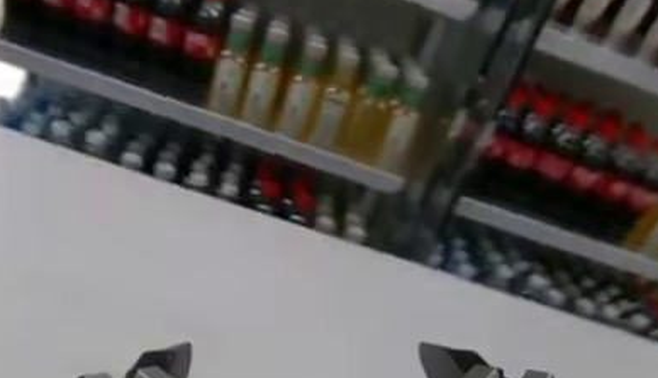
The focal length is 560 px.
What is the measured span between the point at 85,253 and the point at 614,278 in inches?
56.35

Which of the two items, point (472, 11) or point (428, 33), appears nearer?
point (472, 11)

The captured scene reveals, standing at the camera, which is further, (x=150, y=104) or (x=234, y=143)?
(x=234, y=143)

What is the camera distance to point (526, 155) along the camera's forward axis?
46.62 inches

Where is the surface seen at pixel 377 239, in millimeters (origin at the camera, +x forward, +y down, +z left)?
(1214, 110, -101)

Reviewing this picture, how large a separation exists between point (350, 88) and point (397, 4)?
0.364 meters

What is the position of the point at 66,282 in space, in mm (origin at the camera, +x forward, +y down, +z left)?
(390, 68, 192)

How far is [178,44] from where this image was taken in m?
1.063

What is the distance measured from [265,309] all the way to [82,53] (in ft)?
2.701

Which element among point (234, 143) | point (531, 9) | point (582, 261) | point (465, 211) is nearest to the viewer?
point (531, 9)

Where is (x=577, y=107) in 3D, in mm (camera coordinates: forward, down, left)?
(1320, -180, -553)

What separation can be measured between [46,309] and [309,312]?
0.693 ft

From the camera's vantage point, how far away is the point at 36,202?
46.5 centimetres

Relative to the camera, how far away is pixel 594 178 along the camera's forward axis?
1211mm

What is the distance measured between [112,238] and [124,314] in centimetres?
9.9

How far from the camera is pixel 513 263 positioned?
134.0cm

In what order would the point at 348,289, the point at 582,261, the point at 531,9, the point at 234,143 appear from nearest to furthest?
1. the point at 348,289
2. the point at 531,9
3. the point at 234,143
4. the point at 582,261

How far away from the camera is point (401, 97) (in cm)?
114.6

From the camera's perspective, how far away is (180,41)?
1.062 m

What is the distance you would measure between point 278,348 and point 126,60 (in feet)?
2.749

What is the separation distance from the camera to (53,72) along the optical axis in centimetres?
104.5

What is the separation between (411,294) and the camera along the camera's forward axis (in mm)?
570
